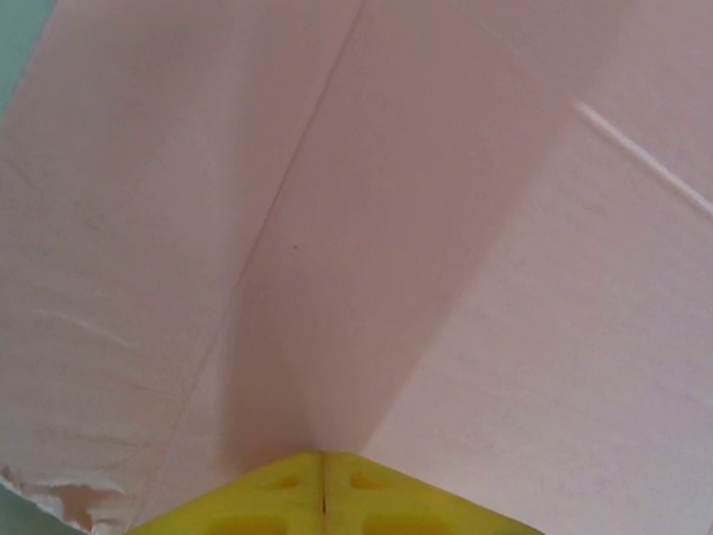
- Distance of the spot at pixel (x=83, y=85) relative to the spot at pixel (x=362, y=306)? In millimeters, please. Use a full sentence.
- Measured point to point, the spot at pixel (x=362, y=306) and the spot at pixel (x=83, y=85) are 54 mm apart.
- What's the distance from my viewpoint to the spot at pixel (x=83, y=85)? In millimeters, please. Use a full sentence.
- The spot at pixel (x=83, y=85) lies at roughly 73 mm from the camera.
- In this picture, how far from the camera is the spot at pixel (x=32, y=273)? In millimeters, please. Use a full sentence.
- In camera coordinates, the spot at pixel (x=32, y=273) has a depth of 73 mm.
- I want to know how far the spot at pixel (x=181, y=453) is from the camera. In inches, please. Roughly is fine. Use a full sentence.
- The camera sees the spot at pixel (x=181, y=453) at a depth of 3 in.
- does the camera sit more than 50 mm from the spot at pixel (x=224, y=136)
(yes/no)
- yes
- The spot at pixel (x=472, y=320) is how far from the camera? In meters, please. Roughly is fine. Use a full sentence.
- The spot at pixel (x=472, y=320) appears at a camera distance of 0.11 m.
